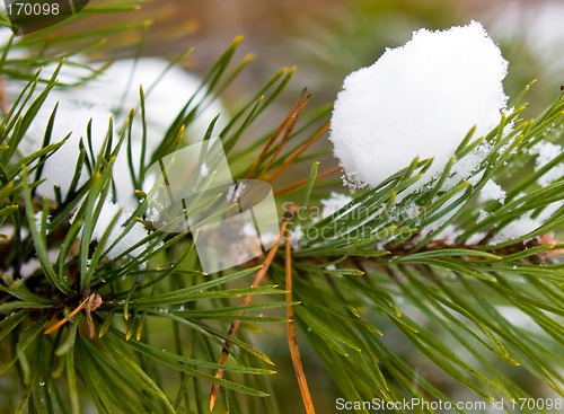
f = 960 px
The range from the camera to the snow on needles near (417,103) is 246 mm.
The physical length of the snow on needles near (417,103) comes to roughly 50 mm.
